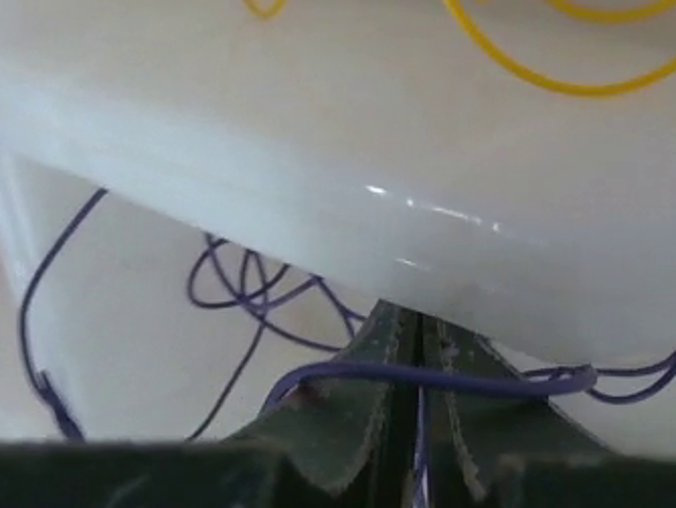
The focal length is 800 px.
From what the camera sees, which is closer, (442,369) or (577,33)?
(442,369)

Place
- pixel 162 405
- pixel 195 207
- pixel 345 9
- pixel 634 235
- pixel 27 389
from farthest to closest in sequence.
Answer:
pixel 27 389 → pixel 162 405 → pixel 345 9 → pixel 195 207 → pixel 634 235

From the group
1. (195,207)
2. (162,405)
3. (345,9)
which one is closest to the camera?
(195,207)

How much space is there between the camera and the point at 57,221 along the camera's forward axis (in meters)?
0.19

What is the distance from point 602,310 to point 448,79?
0.06 m

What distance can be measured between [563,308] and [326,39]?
8.5 cm

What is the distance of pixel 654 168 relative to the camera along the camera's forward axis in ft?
0.34

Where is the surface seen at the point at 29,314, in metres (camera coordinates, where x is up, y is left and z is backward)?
(-0.014, 0.073, -0.202)

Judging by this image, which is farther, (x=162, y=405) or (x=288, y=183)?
(x=162, y=405)

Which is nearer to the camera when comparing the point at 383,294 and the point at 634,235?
the point at 634,235

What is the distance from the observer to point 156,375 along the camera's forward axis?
0.23m

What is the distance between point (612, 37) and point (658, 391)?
0.09 metres

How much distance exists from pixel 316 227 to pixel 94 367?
0.374 ft

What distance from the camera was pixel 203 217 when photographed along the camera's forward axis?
14.1 centimetres

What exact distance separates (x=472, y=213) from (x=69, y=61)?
0.317 ft

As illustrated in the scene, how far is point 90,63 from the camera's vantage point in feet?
0.52

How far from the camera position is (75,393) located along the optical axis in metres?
0.21

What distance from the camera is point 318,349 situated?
26.0 cm

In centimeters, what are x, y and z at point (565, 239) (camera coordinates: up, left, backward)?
(0.2, -2.8, -9.5)

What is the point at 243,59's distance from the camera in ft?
0.50

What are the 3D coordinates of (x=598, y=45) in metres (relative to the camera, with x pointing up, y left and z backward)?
(0.040, -0.050, -0.146)

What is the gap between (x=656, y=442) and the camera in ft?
0.64
